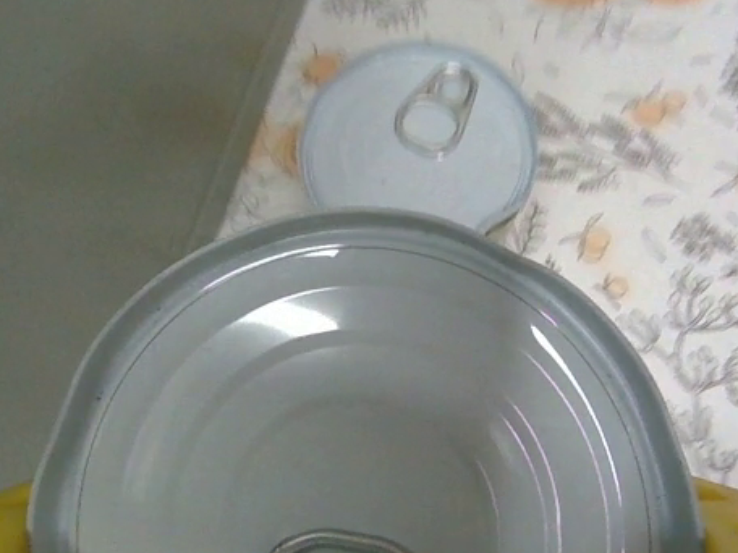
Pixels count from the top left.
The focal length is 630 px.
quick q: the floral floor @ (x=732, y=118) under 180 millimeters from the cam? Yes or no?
no
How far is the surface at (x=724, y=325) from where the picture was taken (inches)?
9.4 inches
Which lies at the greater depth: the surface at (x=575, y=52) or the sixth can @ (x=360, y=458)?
the surface at (x=575, y=52)
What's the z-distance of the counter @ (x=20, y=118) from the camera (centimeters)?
13.2 centimeters
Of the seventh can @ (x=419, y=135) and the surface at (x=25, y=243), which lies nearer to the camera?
the surface at (x=25, y=243)
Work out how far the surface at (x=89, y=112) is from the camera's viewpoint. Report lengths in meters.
0.154 meters
